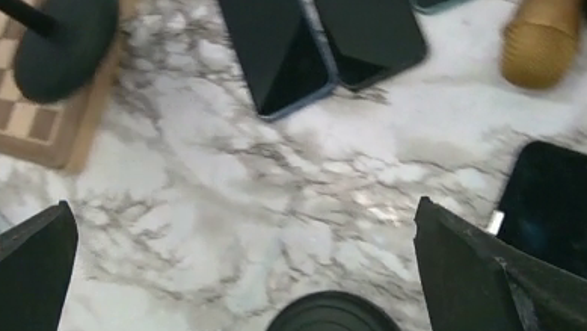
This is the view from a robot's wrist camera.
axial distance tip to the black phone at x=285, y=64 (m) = 0.275
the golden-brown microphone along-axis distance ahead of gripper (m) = 0.200
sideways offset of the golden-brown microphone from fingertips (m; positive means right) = +0.176
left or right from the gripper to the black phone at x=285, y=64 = right
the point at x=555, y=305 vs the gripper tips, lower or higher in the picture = lower
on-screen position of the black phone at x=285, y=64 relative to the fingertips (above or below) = above
